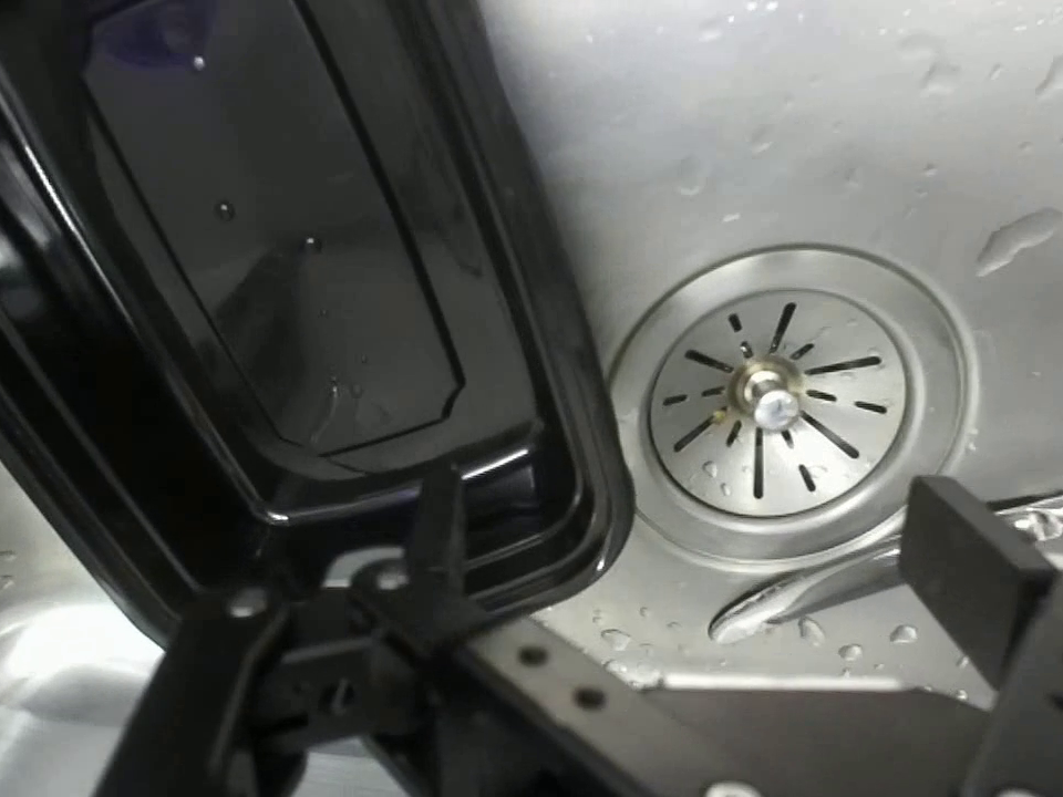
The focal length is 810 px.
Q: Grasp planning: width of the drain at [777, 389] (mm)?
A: 79 mm
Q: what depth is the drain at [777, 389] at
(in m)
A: 0.252 m
